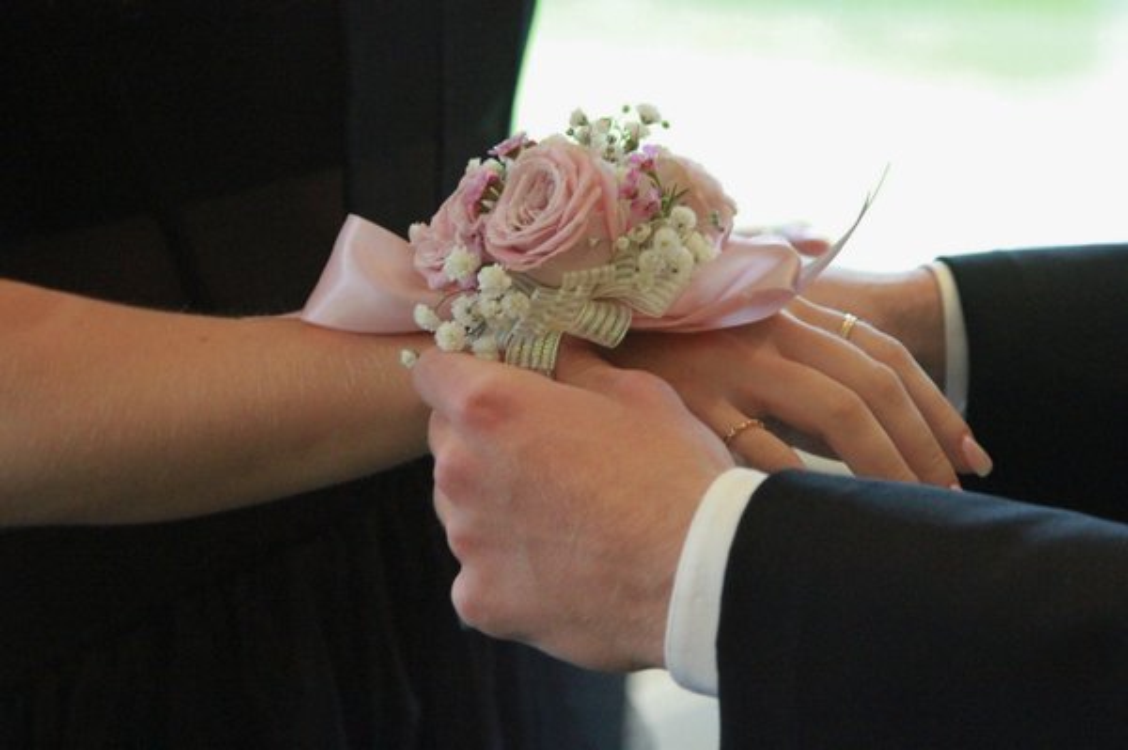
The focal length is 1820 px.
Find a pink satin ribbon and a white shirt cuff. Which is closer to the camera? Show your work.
Pink satin ribbon: at (704, 305), depth ≈ 63.6 cm
White shirt cuff: at (705, 579), depth ≈ 52.8 cm
Depths: 52.8 < 63.6
Closer to the camera: white shirt cuff
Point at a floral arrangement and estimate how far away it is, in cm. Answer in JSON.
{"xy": [566, 252], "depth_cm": 59.2}
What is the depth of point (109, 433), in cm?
63.4
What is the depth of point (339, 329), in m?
0.682
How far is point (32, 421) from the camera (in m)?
0.619
